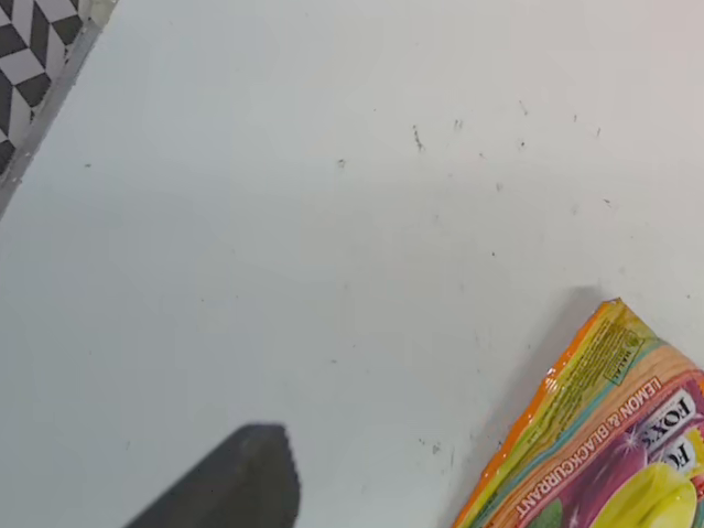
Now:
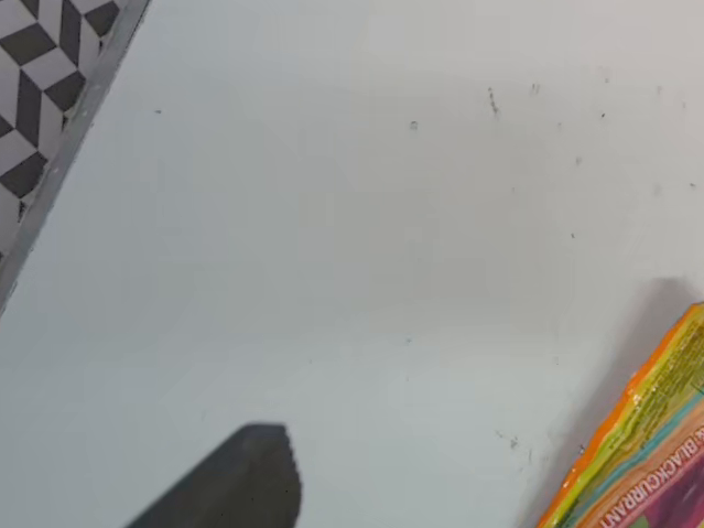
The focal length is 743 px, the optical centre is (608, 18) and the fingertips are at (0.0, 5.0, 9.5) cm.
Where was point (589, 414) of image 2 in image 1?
[507, 415]
